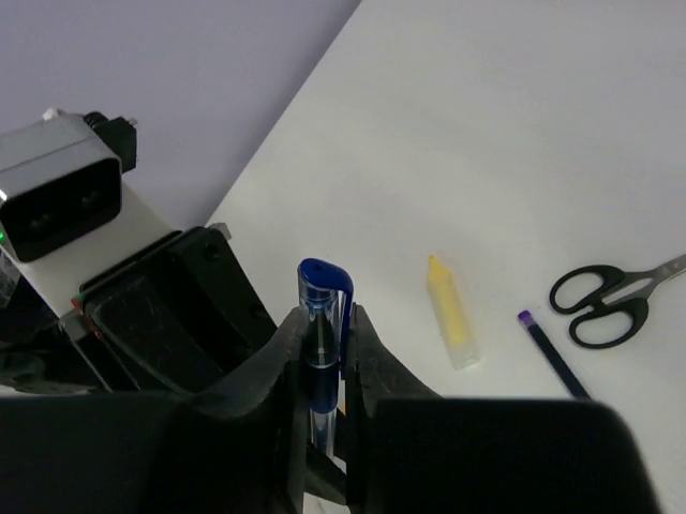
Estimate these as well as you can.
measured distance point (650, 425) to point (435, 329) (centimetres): 15.9
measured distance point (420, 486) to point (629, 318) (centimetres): 30.9
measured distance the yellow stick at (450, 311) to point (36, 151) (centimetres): 29.5
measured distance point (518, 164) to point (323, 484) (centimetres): 31.1
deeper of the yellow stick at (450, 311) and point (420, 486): yellow stick at (450, 311)
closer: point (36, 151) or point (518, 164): point (36, 151)
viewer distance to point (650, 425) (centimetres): 25.4
